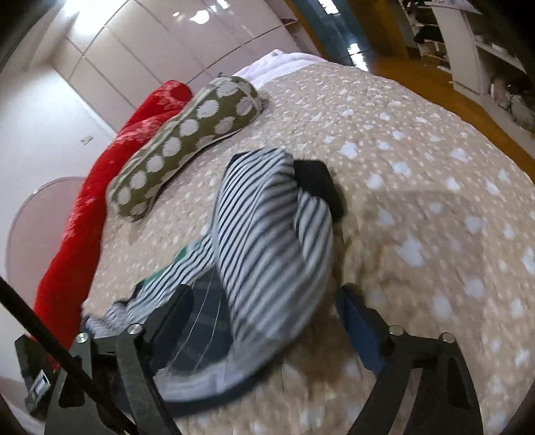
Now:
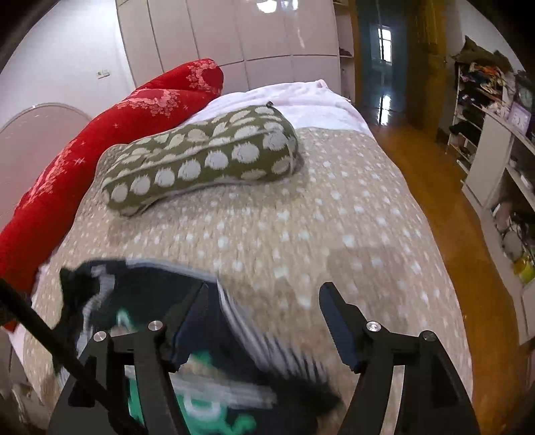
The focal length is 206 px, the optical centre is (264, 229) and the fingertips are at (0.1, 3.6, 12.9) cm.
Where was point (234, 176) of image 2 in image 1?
[211, 134]
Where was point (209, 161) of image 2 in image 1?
[183, 131]
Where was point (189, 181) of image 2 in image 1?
[175, 156]
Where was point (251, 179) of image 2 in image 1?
[227, 131]
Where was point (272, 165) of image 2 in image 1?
[235, 109]
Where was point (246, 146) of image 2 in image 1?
[206, 104]
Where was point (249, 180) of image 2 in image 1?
[226, 133]
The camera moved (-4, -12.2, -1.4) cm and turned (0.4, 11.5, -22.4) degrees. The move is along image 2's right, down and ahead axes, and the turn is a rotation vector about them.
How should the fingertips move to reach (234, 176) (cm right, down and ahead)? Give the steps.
Same point in image 1: (211, 134)
Lens distortion: too large to triangulate
Depth: about 33.7 cm
Right of the camera: about -4.9 cm
Down from the camera: about -9.1 cm
From the fingertips = (right, down, depth) - fingertips = (-4.9, -9.1, 33.7) - (0.1, 3.6, 12.9) = (-5.0, -12.7, 20.8) cm
If I closed now, would that point be between the fingertips? no
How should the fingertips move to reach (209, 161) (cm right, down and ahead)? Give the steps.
Same point in image 1: (183, 131)
Lens distortion: too large to triangulate
Depth: about 31.5 cm
Right of the camera: about -8.9 cm
Down from the camera: about -11.2 cm
From the fingertips = (right, down, depth) - fingertips = (-8.9, -11.2, 31.5) - (0.1, 3.6, 12.9) = (-9.0, -14.8, 18.6) cm
If I closed now, would that point be between the fingertips? no
